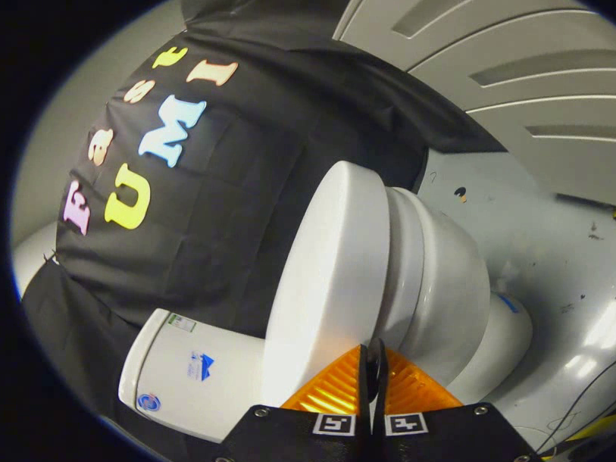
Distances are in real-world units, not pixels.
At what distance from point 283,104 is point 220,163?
0.436 m

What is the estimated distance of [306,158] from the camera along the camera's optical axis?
1.083 meters

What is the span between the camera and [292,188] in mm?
1109

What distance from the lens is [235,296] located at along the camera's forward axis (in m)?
1.191

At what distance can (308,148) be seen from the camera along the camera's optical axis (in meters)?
1.076

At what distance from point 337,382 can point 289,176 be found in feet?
3.517

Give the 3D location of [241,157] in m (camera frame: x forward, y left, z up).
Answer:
(1.076, 0.332, 0.389)

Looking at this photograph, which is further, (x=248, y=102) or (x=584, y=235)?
(x=248, y=102)

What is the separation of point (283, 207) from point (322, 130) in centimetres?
44.9

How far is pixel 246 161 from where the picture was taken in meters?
1.081

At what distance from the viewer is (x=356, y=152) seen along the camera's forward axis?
1086mm

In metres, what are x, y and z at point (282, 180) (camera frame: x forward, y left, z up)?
(1.101, 0.123, 0.261)

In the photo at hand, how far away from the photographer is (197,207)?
1.115m

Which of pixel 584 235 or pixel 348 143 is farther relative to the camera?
pixel 348 143

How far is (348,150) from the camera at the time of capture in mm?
1082

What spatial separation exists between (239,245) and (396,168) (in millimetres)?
873

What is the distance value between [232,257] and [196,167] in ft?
1.755

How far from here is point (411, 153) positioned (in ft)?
3.601

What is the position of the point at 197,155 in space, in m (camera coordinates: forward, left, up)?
(1.064, 0.574, 0.414)

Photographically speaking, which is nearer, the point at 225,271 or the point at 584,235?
the point at 584,235

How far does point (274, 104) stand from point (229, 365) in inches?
45.93
